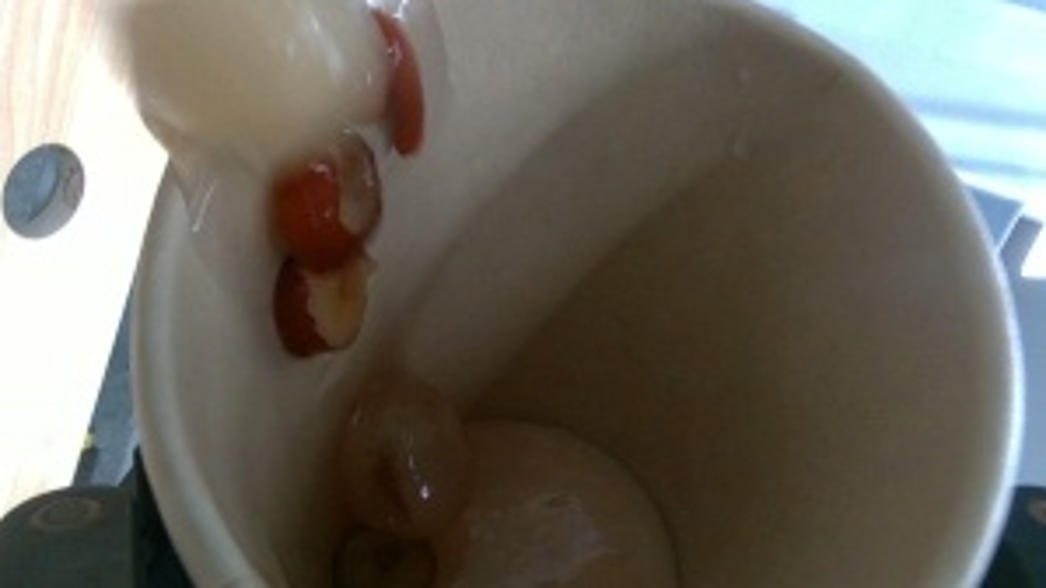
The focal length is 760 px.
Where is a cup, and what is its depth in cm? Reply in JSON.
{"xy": [806, 264], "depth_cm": 9.7}
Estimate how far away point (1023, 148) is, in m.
1.37
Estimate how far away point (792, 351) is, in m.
0.10
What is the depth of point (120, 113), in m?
0.40
